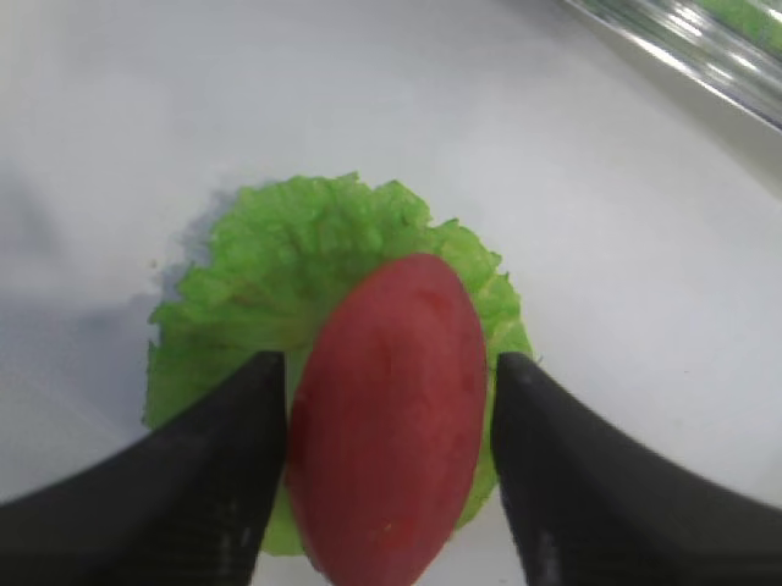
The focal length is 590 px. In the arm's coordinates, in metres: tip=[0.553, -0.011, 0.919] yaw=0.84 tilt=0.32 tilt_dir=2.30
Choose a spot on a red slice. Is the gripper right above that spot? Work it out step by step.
Red slice: at (386, 418)
Where the gripper would land: (392, 396)
Error right in the picture ≈ -0.002 m
Error up in the picture ≈ -0.002 m
Picture right, in the arm's axes = (cos(yaw), sin(yaw)) = (cos(0.84), sin(0.84)) = (0.667, 0.745)
Picture up, in the arm's axes = (-sin(yaw), cos(yaw)) = (-0.745, 0.667)
Move = error right * picture right + error up * picture up = -0.002 * (0.667, 0.745) + (-0.002) * (-0.745, 0.667) = (0.000, -0.003) m
New position = tip + move = (0.553, -0.011) + (0.000, -0.003) = (0.553, -0.014) m
Length of the move = sqrt(0.000^2 + (-0.003)^2) = 0.003 m
Lined up (within 0.02 m)? 0.003 < 0.02, so yes
